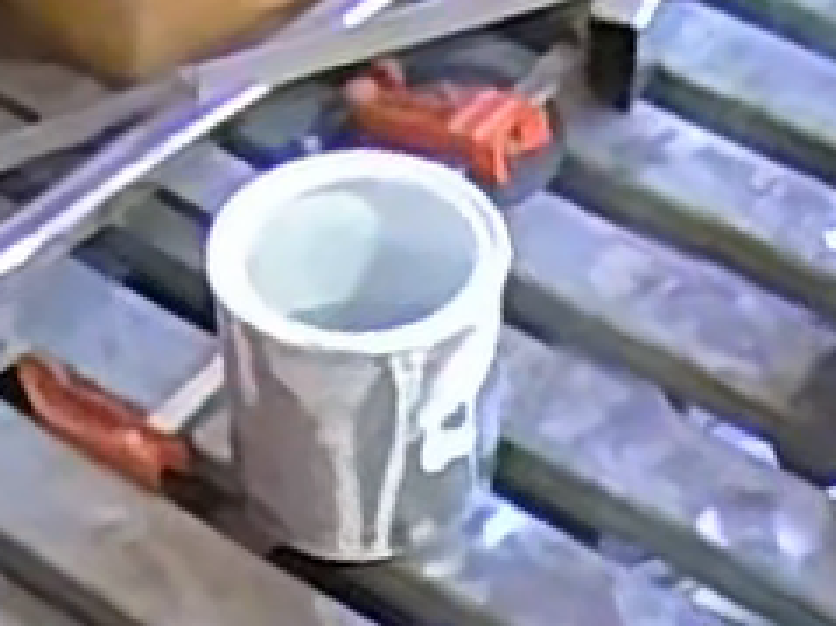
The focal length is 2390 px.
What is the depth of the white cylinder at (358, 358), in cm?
85.8
